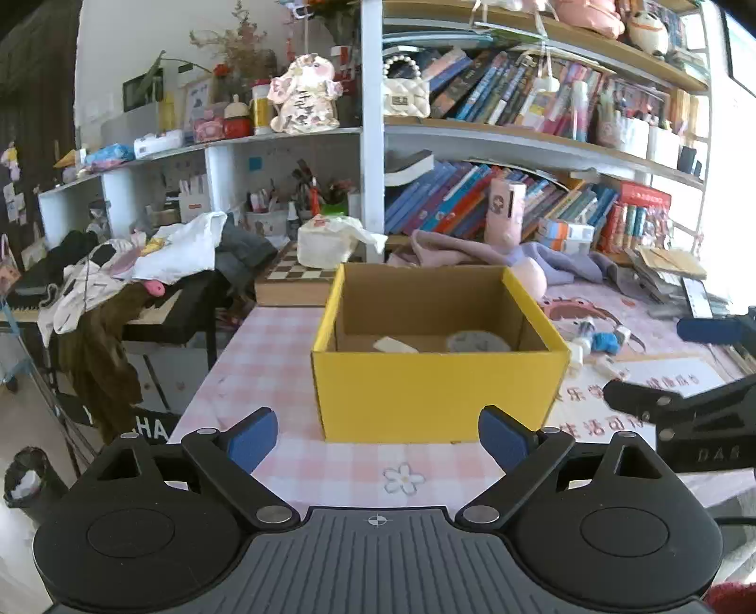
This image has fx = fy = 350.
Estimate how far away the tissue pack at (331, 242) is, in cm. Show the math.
Actual size ≈ 15.6 cm
Edges: (296, 241), (384, 244)
Size in the image = √((384 − 296)² + (244 − 241)²) = 88 px
Distance from the camera = focal length × actual size ÷ size in the image = 350 × 15.6 ÷ 88 = 62.0 cm
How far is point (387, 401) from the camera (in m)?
0.321
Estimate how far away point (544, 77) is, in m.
0.560
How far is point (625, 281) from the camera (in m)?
0.709
